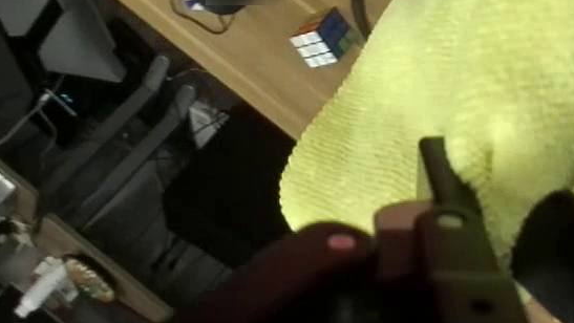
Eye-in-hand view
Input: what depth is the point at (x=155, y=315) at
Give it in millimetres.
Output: It's roughly 2807 mm from the lens.
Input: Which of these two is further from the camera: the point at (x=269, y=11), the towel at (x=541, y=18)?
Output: The point at (x=269, y=11) is further away.
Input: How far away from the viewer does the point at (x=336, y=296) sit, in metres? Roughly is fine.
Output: It's 0.12 m away.
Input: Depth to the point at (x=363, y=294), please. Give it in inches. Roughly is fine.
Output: Its depth is about 5 in.
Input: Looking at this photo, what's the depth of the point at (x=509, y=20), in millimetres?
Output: The depth is 144 mm.
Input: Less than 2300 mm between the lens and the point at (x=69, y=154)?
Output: no
